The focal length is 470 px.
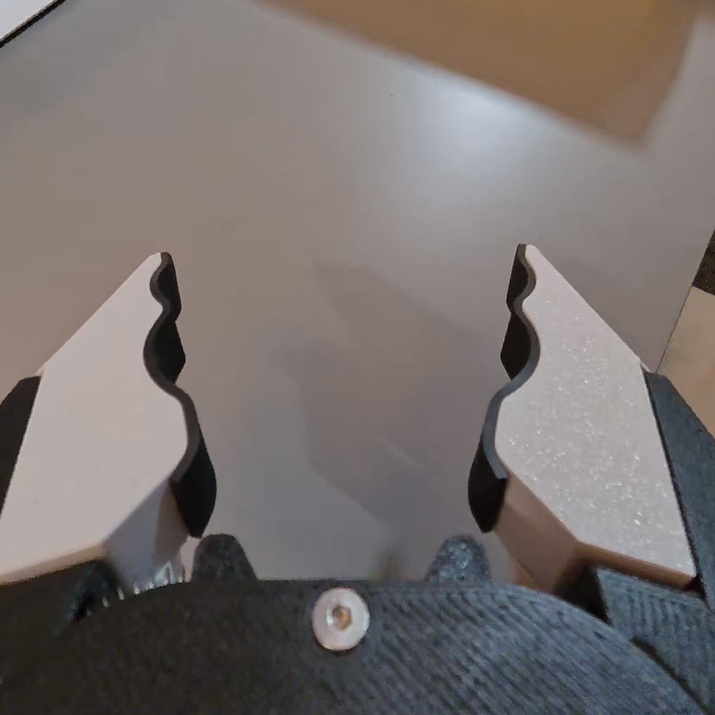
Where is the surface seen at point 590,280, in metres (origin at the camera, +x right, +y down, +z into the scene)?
(0.110, -0.039, 0.223)

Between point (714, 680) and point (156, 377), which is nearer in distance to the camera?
point (714, 680)

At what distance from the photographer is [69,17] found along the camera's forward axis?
24.9 cm

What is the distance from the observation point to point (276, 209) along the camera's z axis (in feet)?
0.733

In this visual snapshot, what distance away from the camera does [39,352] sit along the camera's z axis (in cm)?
19.8

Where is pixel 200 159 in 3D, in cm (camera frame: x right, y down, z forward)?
(-8.1, -10.3, 22.9)

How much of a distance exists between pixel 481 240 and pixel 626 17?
0.639 ft

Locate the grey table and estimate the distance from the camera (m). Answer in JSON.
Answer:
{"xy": [273, 99], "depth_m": 0.242}

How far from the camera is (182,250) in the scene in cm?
21.5

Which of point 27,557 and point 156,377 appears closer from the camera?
point 27,557

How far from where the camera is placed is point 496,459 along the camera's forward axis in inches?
2.97

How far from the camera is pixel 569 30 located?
267 mm

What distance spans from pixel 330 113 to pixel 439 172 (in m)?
0.068

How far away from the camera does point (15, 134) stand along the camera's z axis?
0.226 metres

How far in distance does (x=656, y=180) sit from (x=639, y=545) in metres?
0.242

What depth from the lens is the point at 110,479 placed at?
0.232 ft

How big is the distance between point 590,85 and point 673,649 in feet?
0.961
